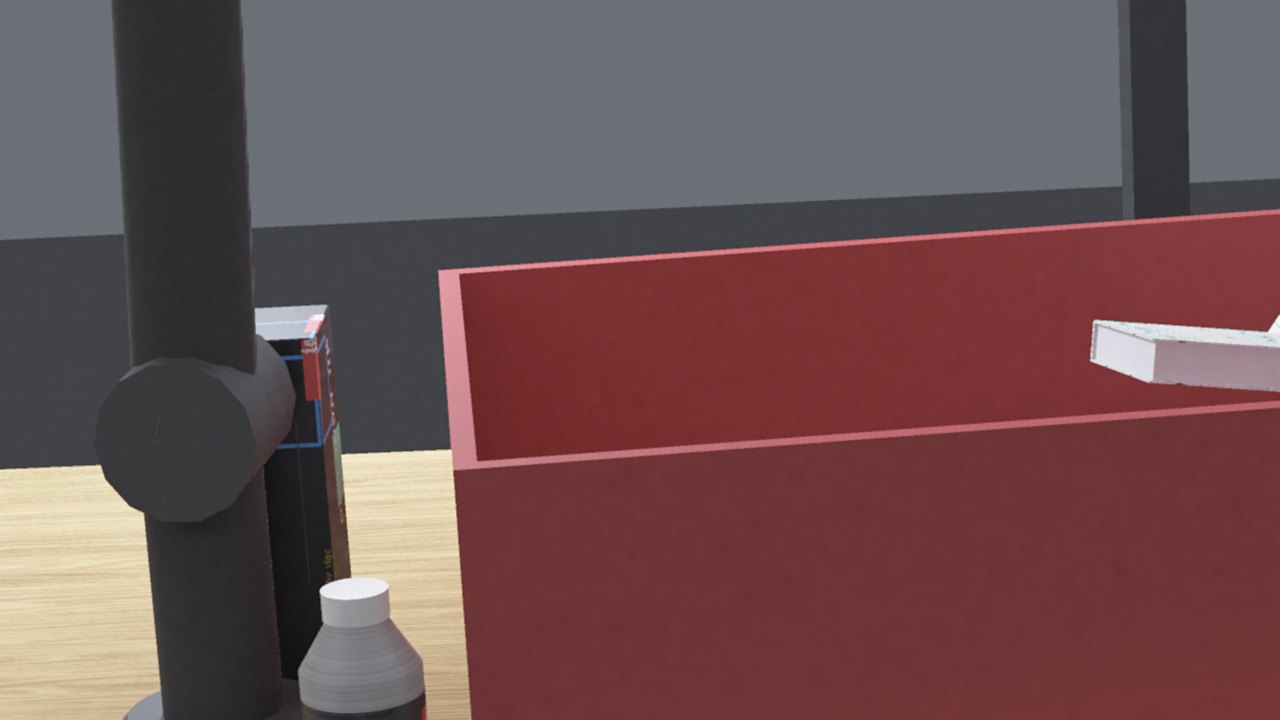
Input: Which is at a greater distance from the camera, the bottle at <361, 659> or the point at <422, 225>?
Output: point at <422, 225>
Input: Which is at a greater distance from the camera, the point at <854, 309> or the point at <373, 668>?
Output: point at <854, 309>
Input: Which is at a greater distance from the camera, the point at <384, 509> or the point at <226, 300>?
Output: point at <384, 509>
Input: Depth reading at the point at <318, 679>? In meters, please.
Output: 1.51
Input: In this picture, how far from the camera is the point at <880, 605>? In meters, please.
Output: 1.53
Input: Now find how far the bottle at <361, 659> is from the point at <318, 679>. In meters, please.
Output: 0.02
Input: Tell me how far it is between the point at <384, 509> and the point at <373, 668>. In meters, please.
Output: 0.55
